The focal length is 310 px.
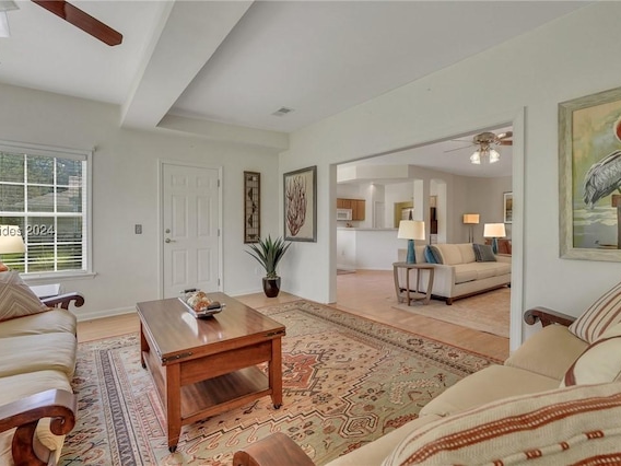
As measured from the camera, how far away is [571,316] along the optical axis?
6.66 feet

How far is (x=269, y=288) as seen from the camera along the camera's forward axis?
16.2 ft

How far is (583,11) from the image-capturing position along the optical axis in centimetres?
207

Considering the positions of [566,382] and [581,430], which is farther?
[566,382]

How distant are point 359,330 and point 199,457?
203 centimetres

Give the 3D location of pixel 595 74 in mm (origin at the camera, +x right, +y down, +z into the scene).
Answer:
(1928, -1068, 2030)

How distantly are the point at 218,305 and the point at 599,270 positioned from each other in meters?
2.66

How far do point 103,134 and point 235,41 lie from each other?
253cm

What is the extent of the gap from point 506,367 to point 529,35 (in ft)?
8.04

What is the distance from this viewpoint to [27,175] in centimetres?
363

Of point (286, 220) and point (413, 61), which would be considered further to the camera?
point (286, 220)

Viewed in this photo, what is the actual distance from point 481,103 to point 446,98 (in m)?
0.35

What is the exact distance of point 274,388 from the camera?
1933 millimetres

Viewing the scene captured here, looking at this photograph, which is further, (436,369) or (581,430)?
(436,369)

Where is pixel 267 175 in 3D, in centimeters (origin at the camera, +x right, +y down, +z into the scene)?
(-75, -100, 540)

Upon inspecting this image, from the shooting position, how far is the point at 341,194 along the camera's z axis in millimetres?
9507

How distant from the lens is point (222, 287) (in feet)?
16.3

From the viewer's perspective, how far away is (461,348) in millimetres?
2780

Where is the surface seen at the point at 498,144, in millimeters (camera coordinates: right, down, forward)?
(3075, -1440, 4962)

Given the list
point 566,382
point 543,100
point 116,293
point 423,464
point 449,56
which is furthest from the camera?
point 116,293

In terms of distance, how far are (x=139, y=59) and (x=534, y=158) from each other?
3511mm

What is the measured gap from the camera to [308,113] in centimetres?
419

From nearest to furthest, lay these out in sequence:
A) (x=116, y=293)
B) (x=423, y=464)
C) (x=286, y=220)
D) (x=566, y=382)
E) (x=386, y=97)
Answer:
(x=423, y=464) → (x=566, y=382) → (x=386, y=97) → (x=116, y=293) → (x=286, y=220)
